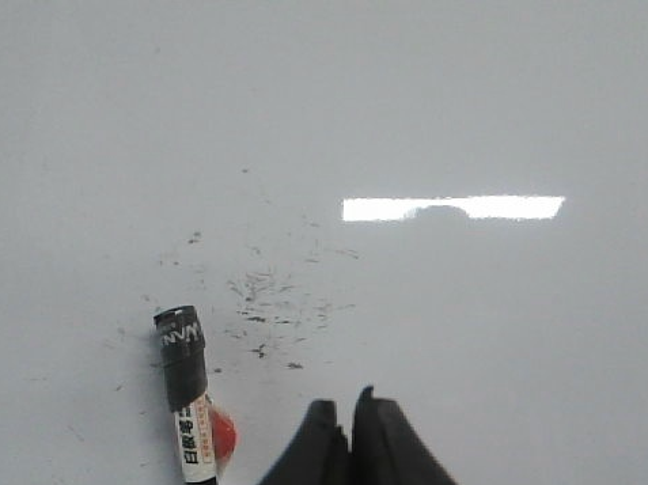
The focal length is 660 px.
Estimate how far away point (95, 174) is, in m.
0.324
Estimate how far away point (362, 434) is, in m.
0.116
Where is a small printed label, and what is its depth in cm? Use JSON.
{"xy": [190, 420], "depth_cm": 31.0}
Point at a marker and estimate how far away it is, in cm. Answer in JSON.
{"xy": [182, 340], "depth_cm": 30.5}
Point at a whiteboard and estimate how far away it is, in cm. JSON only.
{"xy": [131, 159], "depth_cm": 32.4}
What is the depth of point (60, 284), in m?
0.328
